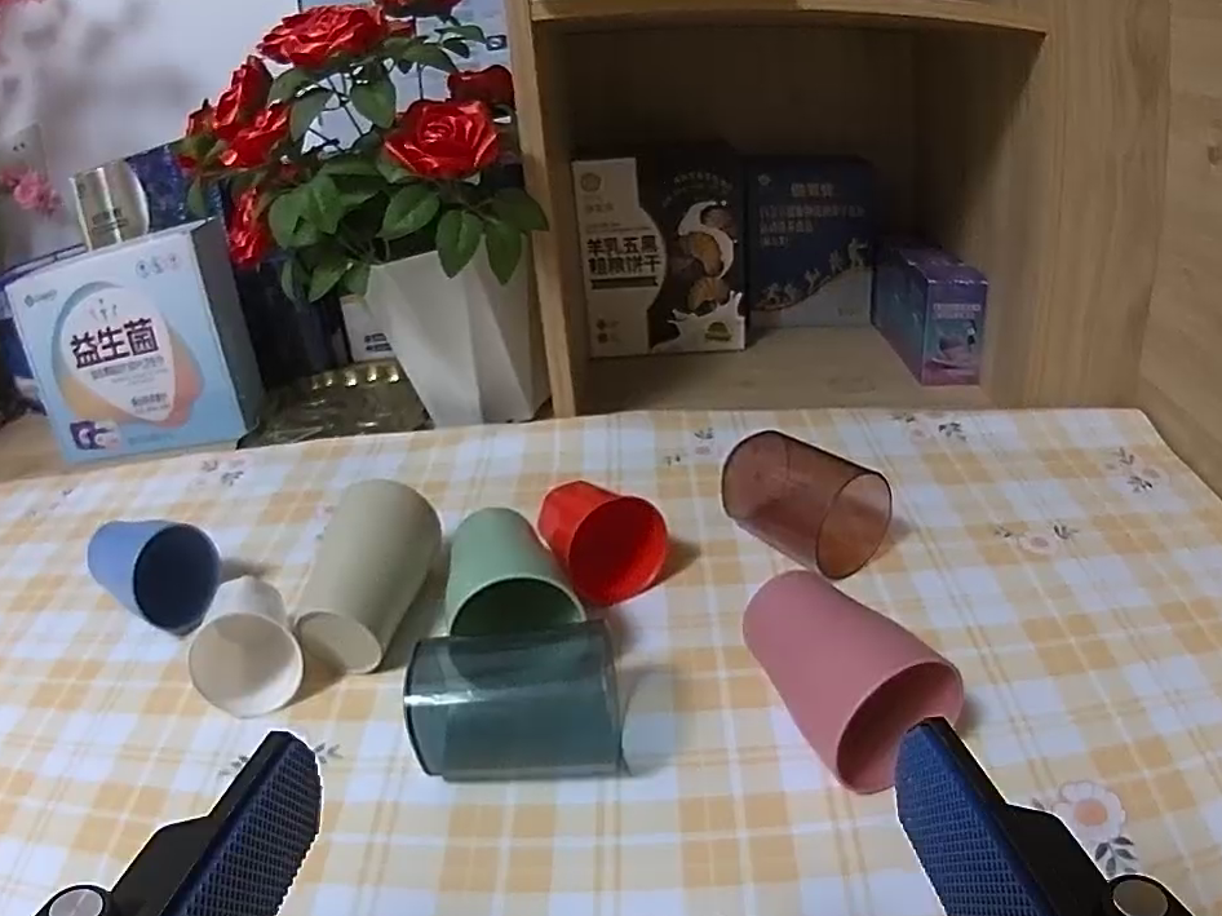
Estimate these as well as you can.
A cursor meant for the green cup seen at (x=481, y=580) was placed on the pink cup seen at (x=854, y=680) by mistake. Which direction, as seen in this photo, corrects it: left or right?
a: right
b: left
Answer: b: left
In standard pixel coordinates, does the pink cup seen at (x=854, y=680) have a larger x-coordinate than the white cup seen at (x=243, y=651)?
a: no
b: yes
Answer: b: yes
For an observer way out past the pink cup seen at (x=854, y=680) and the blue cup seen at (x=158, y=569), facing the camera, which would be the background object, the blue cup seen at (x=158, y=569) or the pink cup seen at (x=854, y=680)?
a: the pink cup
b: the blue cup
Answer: a: the pink cup
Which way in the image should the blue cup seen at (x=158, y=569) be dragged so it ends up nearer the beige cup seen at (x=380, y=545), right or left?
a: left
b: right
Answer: b: right
